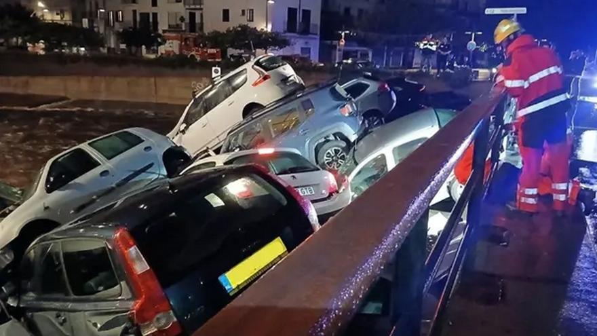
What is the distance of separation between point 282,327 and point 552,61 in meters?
4.55

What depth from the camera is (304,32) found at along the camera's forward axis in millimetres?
49344

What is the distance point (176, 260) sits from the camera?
3832 millimetres

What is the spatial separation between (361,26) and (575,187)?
45419 millimetres

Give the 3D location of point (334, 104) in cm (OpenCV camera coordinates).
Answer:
(64, -113, 1027)

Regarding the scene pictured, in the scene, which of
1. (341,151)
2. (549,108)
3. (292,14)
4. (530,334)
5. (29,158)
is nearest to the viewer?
(530,334)

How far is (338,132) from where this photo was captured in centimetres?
1009

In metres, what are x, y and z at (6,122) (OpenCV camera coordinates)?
(-12.14, -1.89, 24.05)

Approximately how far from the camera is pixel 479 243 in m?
3.88

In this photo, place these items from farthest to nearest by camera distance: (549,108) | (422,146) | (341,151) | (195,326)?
(341,151) > (549,108) > (195,326) > (422,146)

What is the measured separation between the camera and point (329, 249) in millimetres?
1078

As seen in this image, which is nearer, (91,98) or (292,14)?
(91,98)

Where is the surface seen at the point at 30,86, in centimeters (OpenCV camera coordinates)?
(-1497, -454, 3228)

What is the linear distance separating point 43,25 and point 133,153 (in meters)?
37.7

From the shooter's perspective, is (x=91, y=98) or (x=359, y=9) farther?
(x=359, y=9)

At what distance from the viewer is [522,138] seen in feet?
15.8

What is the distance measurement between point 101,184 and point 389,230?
8523 millimetres

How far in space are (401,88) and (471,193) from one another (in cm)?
1267

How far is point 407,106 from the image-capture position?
14555mm

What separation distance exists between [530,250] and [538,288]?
25.6 inches

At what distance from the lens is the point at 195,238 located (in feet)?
13.1

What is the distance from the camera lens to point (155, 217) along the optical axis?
4.02 meters
